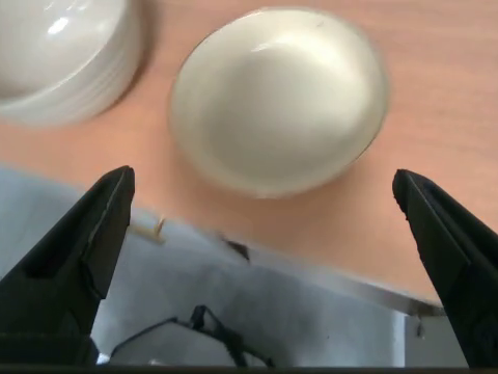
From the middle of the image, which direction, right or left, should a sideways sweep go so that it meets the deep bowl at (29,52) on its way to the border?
Left.
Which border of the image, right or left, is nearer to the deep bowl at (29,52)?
Left.
